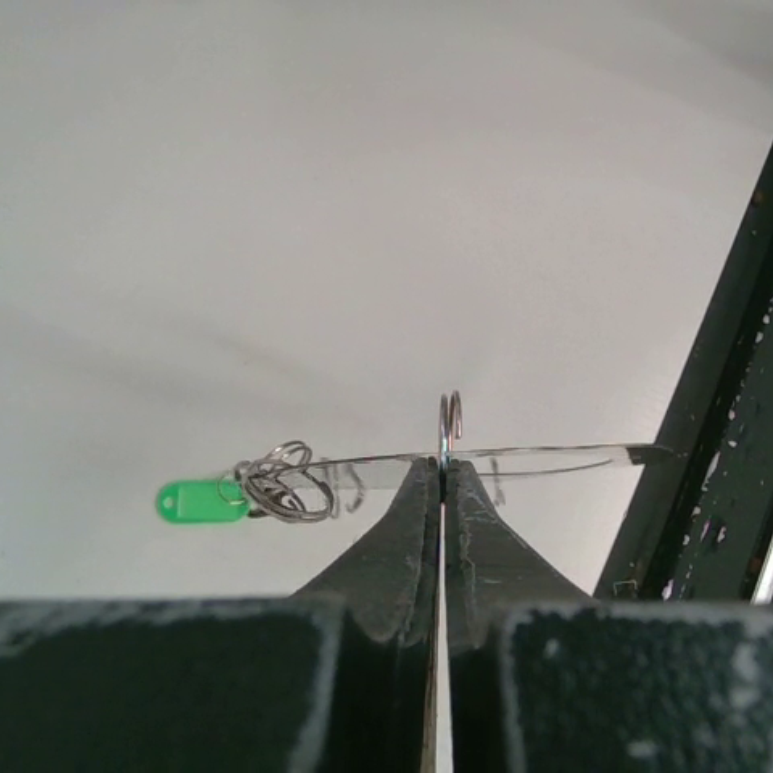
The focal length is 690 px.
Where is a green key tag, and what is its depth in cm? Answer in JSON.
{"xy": [194, 500], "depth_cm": 36.6}
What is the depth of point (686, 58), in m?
0.471
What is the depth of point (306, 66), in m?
0.438
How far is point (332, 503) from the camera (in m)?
0.378
